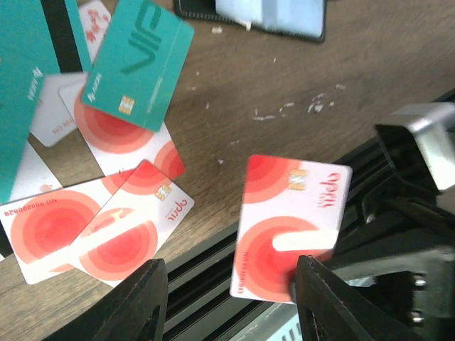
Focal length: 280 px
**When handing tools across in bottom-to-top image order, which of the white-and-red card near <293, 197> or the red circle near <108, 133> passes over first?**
the white-and-red card

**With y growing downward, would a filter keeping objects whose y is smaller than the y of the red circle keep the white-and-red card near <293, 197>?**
no

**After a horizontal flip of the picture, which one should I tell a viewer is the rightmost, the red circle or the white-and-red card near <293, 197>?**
the red circle

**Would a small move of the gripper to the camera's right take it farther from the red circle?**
yes

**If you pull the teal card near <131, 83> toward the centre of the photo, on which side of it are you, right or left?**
right

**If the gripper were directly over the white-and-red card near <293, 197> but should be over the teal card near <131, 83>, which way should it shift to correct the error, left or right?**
left

